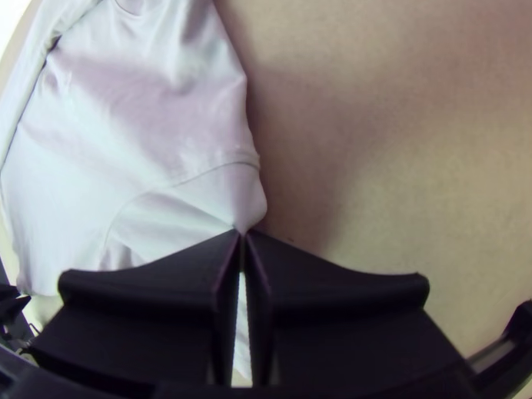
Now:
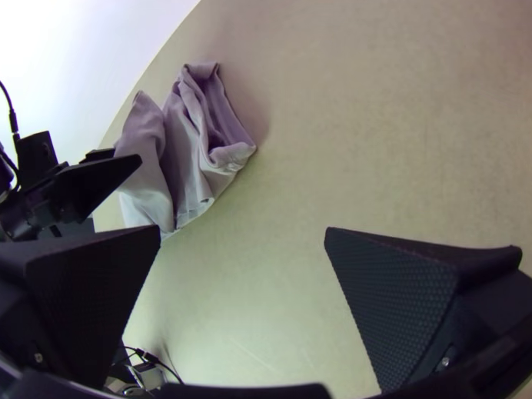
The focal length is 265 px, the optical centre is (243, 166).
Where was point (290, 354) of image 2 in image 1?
hidden
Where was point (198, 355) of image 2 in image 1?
hidden
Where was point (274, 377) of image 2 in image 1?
hidden
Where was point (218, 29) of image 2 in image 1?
out of view
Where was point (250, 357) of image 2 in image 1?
hidden
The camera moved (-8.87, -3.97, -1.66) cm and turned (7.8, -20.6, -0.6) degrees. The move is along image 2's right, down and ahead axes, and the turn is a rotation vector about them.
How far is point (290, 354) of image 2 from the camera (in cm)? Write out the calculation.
Match in image 1: hidden, so can't triangulate
Depth ≈ 24.0 cm
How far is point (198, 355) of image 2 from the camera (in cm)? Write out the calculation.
Match in image 1: hidden, so can't triangulate
Depth ≈ 36.7 cm
